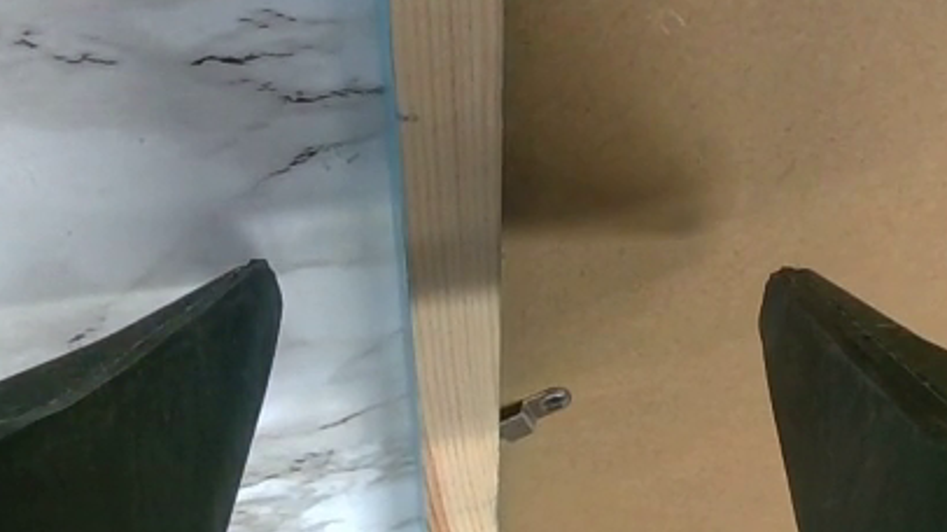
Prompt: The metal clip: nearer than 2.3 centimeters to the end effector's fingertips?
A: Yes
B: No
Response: B

